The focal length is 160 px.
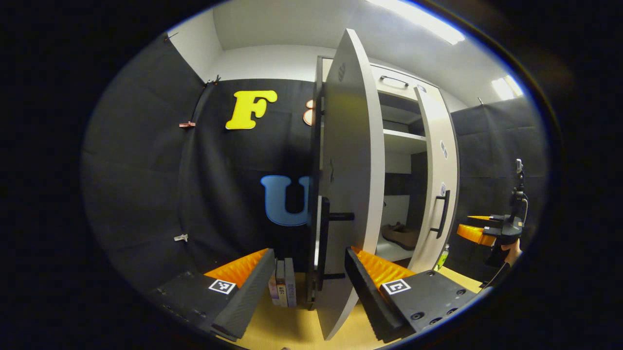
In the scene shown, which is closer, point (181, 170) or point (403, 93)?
point (403, 93)

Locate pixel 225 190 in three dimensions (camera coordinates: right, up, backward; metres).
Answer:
(-0.479, -0.085, -0.779)

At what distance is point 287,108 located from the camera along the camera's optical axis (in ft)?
2.831

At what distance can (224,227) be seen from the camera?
0.769 m

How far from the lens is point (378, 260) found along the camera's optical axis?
4.09 inches

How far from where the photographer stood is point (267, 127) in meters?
0.837

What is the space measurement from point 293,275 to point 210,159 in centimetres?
79.3

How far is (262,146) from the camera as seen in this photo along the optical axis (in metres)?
0.831

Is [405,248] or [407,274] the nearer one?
[407,274]

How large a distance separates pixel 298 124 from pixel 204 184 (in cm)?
68.8

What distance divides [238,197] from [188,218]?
385 millimetres

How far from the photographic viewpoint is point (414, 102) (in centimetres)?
45.5

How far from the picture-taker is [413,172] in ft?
2.164

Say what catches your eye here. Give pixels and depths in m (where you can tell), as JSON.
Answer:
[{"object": "green bottle", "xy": [443, 255]}, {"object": "brown shoe", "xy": [401, 236], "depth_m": 0.465}]

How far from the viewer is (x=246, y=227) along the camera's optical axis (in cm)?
80.4

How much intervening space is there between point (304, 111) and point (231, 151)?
0.513 meters

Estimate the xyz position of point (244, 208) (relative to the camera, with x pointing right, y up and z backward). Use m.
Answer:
(-0.373, -0.201, -0.806)

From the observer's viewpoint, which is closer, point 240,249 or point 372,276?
point 372,276
